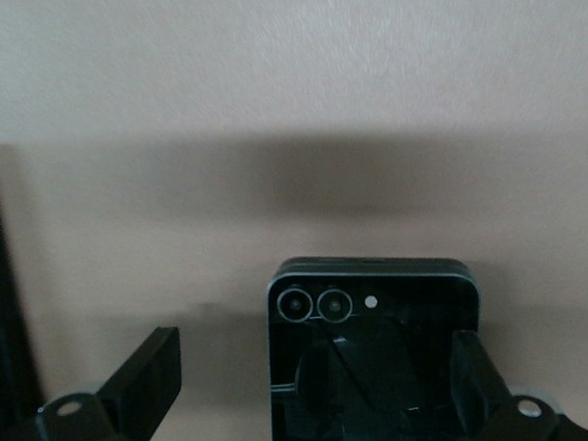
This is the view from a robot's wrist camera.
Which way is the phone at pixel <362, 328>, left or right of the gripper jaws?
right
